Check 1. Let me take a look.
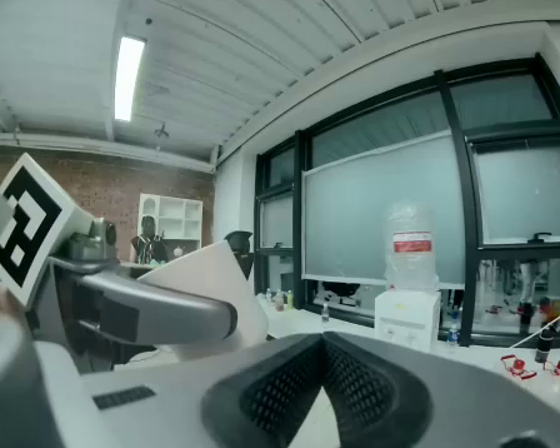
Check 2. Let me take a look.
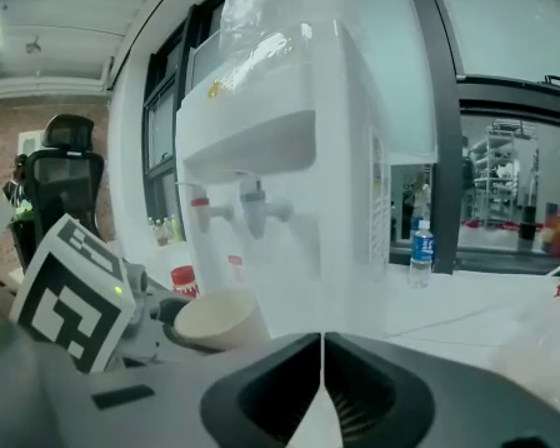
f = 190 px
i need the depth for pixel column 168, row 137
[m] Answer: 1.62 m.
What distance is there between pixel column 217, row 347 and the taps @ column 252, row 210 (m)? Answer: 0.12 m.
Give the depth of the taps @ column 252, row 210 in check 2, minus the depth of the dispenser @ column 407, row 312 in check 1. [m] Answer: -0.50 m.
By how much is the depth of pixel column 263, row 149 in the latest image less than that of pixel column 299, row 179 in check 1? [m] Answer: 1.98 m.
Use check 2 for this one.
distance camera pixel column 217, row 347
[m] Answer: 0.13 m.
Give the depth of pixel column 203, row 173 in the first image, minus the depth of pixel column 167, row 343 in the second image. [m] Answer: 3.43 m.
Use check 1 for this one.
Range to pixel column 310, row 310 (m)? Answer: 1.92 m.
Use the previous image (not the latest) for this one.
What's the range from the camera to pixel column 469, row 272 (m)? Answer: 0.82 m.
